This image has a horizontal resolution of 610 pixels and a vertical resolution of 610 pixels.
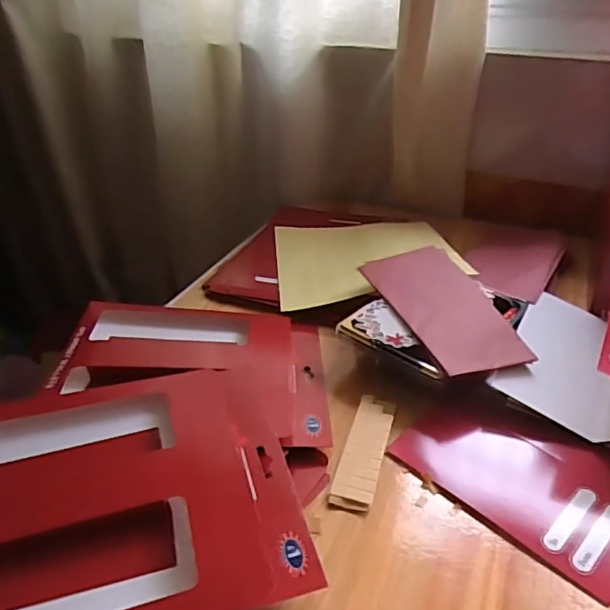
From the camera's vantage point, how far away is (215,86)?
892 millimetres

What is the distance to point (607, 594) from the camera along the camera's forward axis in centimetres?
34.0

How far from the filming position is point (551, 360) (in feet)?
1.617

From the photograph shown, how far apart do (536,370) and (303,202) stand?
1.643 ft

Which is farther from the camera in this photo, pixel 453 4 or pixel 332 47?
pixel 332 47

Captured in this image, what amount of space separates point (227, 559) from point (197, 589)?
22 mm

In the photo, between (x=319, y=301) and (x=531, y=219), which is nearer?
(x=319, y=301)

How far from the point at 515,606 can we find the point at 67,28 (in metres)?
1.087

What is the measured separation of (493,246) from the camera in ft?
2.331

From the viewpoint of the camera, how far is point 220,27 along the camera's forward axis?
33.41 inches

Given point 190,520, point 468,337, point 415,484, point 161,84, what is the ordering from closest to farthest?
point 190,520, point 415,484, point 468,337, point 161,84

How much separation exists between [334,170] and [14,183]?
59.9cm

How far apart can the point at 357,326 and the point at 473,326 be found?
0.341ft

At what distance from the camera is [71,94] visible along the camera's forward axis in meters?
0.983

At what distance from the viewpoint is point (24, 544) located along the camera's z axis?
0.338 meters

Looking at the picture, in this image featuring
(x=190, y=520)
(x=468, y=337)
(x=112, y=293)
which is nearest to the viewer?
(x=190, y=520)

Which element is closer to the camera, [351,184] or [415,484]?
[415,484]

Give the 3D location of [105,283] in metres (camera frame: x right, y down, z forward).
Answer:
(-0.391, -0.043, 1.088)

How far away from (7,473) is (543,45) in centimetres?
80.3

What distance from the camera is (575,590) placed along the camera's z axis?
1.122 feet

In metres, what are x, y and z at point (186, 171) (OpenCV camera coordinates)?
(-0.201, -0.226, 0.939)

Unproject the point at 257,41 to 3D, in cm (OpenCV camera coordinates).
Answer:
(-6.8, -37.4, 78.7)

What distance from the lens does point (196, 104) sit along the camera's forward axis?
899 mm
